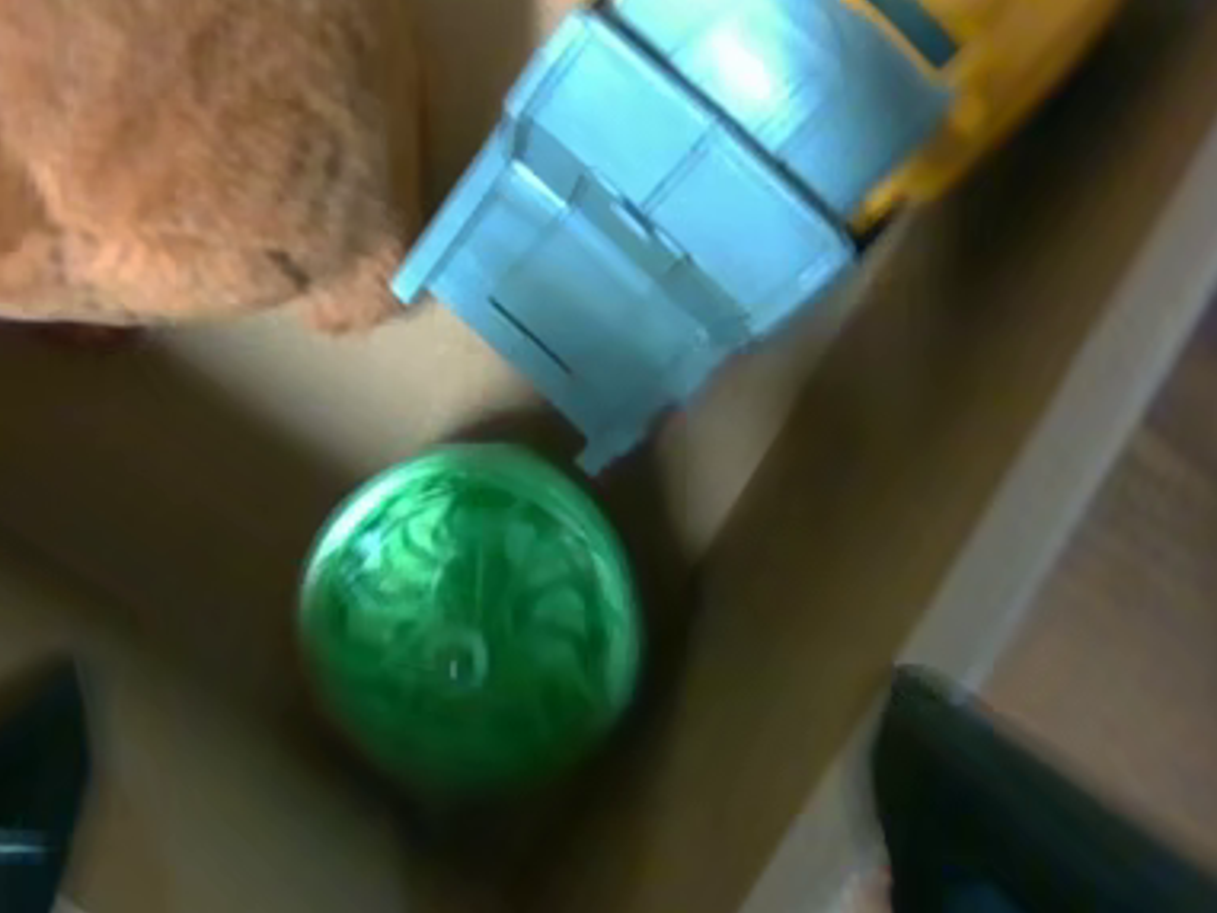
depth at the green spoked wheel near 471,640	154 mm.
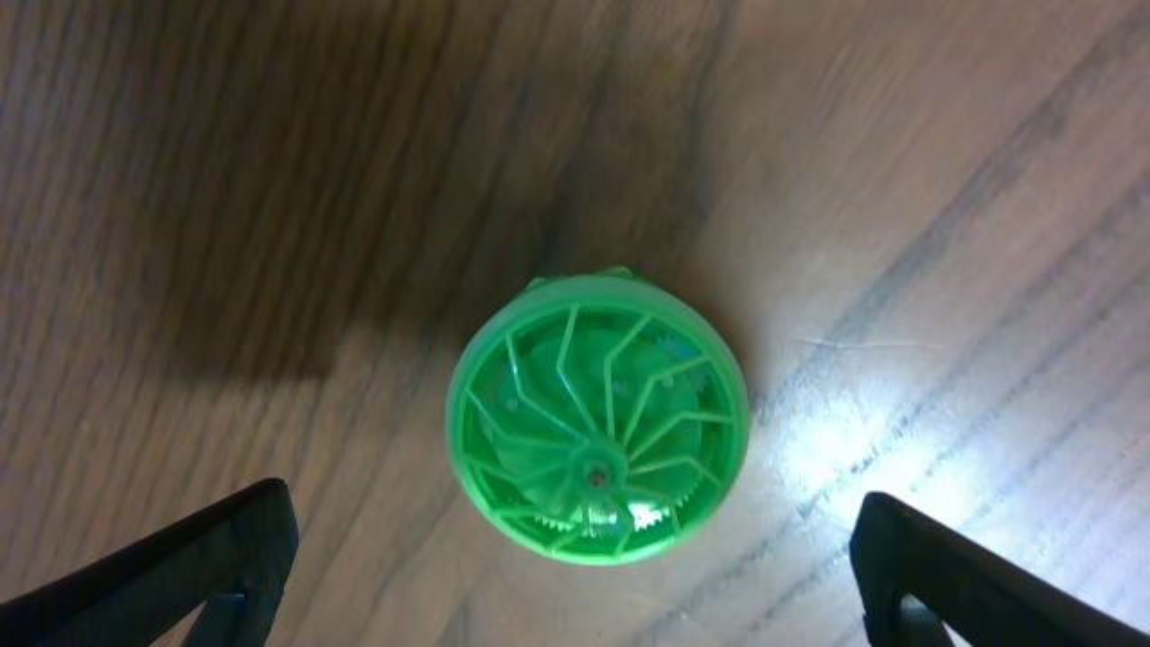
depth at the green toy near 597,401	94 mm.
